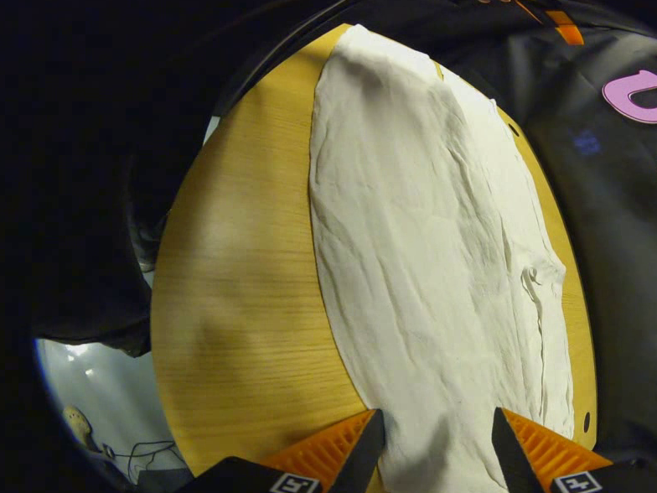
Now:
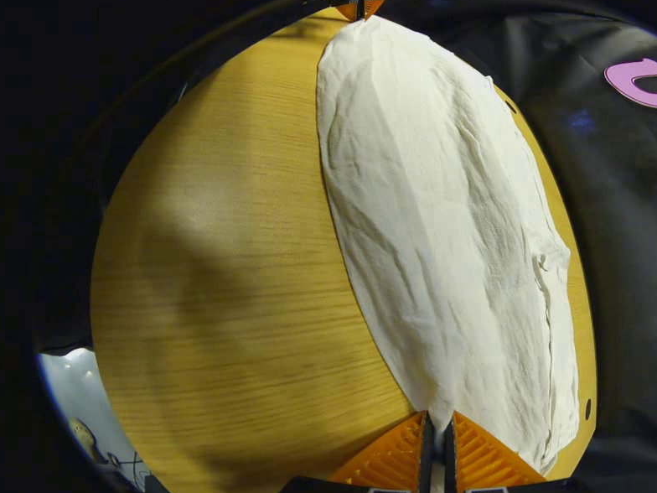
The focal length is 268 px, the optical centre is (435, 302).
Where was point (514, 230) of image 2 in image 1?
[496, 243]
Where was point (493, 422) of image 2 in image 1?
[477, 414]
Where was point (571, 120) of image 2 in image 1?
[571, 141]
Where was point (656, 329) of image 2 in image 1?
[655, 344]
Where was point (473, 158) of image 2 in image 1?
[462, 179]
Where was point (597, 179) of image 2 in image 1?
[596, 199]
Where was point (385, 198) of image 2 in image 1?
[388, 217]
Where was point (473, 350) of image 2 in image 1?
[458, 345]
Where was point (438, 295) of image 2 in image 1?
[429, 297]
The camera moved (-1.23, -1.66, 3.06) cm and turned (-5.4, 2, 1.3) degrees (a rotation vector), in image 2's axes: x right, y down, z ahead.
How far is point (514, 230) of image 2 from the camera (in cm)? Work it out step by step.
Match in image 1: (496, 243)
Lens distortion: too large to triangulate
Estimated depth ≈ 20.0 cm
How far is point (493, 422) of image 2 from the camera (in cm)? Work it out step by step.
Match in image 1: (477, 414)
Lens distortion: too large to triangulate
Estimated depth ≈ 16.6 cm
